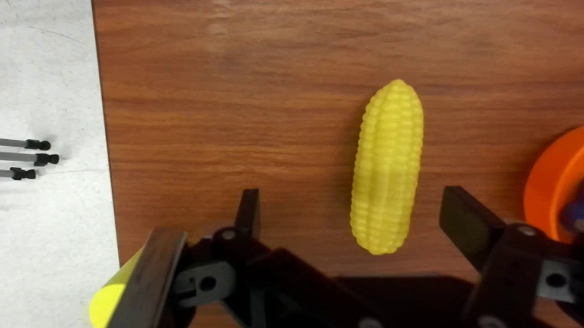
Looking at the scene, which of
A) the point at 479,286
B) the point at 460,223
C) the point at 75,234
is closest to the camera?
the point at 479,286

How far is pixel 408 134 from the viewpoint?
0.537 ft

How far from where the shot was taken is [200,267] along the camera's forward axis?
0.354ft

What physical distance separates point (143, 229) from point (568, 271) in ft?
0.717

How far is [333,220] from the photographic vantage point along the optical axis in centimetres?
21.4

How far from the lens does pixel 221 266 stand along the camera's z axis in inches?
4.28

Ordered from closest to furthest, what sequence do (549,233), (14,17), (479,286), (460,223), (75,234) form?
(479,286) < (460,223) < (549,233) < (14,17) < (75,234)

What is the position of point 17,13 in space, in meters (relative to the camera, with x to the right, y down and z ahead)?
(-0.788, -0.434, 0.960)

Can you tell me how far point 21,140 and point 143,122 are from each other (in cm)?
111.9

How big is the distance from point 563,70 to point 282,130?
164 mm

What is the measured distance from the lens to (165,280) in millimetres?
91

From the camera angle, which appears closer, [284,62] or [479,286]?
[479,286]

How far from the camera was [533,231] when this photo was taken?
0.115 metres

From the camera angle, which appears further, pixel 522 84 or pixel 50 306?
pixel 50 306

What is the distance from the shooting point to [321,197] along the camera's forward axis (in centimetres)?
21.1

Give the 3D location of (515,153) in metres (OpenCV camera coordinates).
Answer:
(0.134, -0.007, 0.201)

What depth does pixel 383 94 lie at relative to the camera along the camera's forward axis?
17.4cm

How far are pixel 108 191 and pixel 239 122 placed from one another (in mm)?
1022

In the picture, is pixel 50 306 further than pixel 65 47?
Yes

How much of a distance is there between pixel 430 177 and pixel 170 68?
171mm

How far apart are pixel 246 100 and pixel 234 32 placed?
0.040 metres

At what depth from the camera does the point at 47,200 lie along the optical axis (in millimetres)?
1074

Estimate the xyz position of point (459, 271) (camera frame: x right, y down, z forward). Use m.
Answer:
(0.108, 0.070, 0.218)
